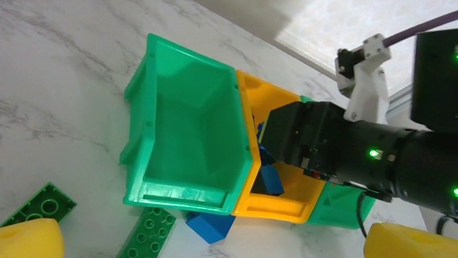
Q: Looking down from my wrist, is the green bin located at (188, 136) off to my left? Answer yes or no.
A: yes
Q: How far from the tips of my gripper is the stray brick located at (210, 226)? Answer in a sentence.
A: The Euclidean distance from the gripper fingertips to the stray brick located at (210, 226) is 23.6 cm.
Q: How far away along the pointing direction is the green bin located at (188, 136) from the gripper fingertips? Answer in a sentence.
A: The approach-axis offset between the TCP and the green bin located at (188, 136) is 28.0 cm.
